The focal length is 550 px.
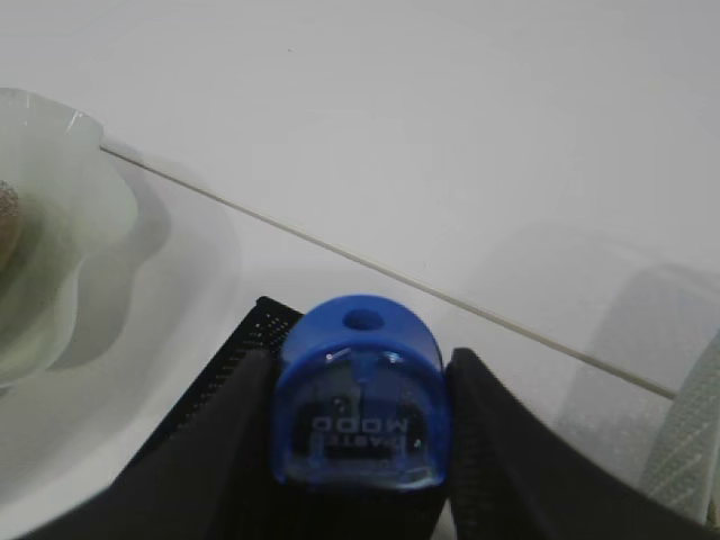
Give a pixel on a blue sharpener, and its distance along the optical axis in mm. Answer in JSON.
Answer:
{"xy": [360, 389], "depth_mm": 99}

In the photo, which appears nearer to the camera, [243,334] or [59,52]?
[243,334]

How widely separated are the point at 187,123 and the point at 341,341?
0.326 meters

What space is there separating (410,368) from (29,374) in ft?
0.607

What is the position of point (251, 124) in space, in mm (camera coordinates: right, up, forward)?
(-77, 87, 385)

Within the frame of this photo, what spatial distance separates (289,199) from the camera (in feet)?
1.123

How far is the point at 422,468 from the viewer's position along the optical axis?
0.102 meters

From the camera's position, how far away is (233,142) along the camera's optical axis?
373 millimetres

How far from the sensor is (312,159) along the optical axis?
0.366 metres

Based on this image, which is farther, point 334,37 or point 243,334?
point 334,37

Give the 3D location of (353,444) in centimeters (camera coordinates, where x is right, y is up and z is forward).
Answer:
(-0.1, -3.6, 10.1)

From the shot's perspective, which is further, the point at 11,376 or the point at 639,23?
the point at 639,23

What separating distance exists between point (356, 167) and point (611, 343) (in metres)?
0.185

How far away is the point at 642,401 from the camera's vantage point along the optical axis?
0.873 feet

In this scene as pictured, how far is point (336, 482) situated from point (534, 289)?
230mm

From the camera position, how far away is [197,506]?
66mm

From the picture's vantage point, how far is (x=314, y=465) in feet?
0.331

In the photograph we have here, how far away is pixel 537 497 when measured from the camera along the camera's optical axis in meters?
0.067
